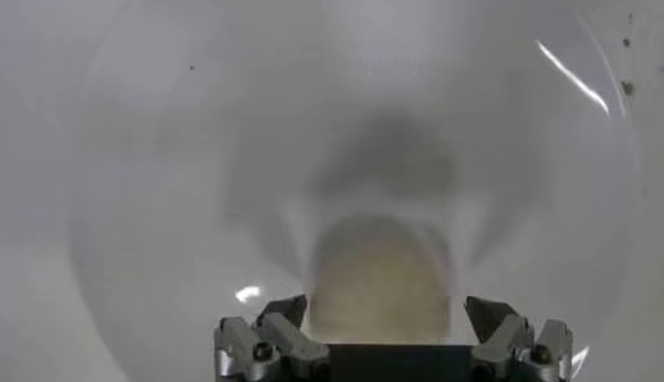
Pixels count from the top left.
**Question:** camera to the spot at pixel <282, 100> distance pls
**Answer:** It's about 24.5 cm away.

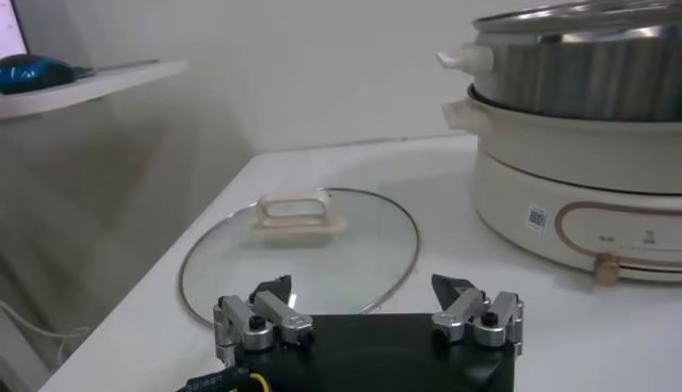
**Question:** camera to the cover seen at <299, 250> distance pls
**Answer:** It's about 42.0 cm away.

